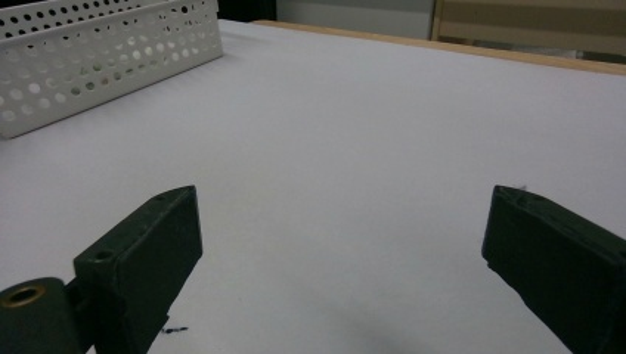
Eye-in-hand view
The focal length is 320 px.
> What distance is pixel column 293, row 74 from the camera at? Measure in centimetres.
37.6 cm.
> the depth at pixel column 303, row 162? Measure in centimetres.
23.7 cm.
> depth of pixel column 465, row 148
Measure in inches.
9.2 in.
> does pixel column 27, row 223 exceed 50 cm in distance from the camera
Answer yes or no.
No.
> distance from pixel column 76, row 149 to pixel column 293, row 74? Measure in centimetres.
23.0 cm.
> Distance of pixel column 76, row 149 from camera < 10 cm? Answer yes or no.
No.
